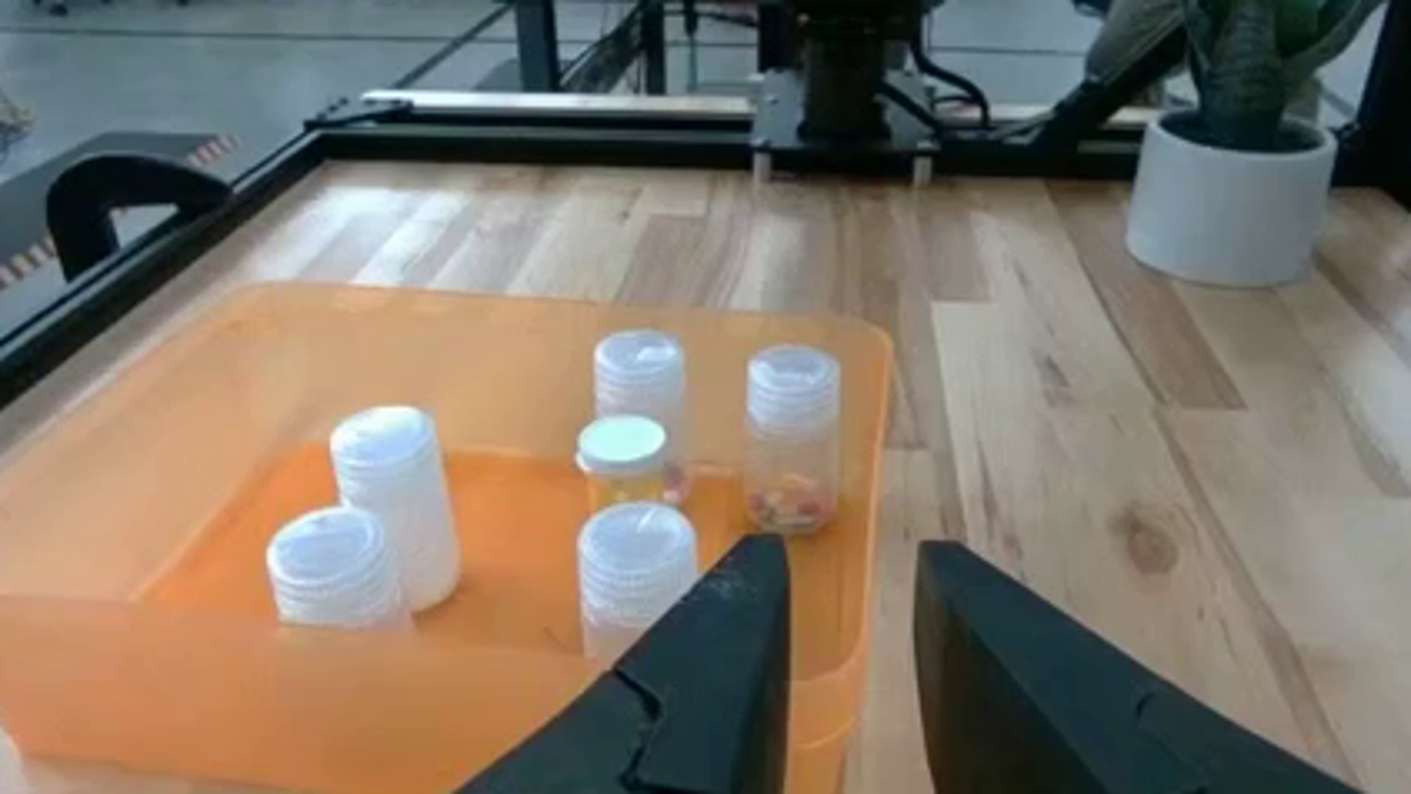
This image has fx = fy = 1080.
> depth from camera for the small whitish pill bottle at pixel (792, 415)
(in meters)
0.368 m.
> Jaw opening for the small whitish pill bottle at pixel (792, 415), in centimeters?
Looks like 3.2 cm.
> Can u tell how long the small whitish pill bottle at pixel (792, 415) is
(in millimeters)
Best guess, 67 mm.
